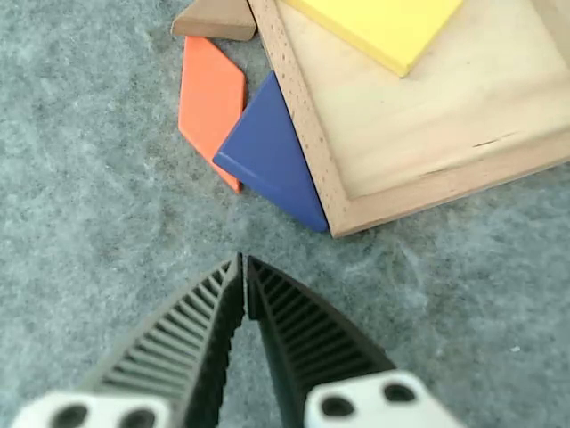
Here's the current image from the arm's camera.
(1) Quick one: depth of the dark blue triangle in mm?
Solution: 135 mm
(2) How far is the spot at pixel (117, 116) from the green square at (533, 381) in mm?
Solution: No green square in view, so I can't say.
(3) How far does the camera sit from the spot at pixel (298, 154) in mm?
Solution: 135 mm
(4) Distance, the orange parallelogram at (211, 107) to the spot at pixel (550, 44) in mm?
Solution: 121 mm
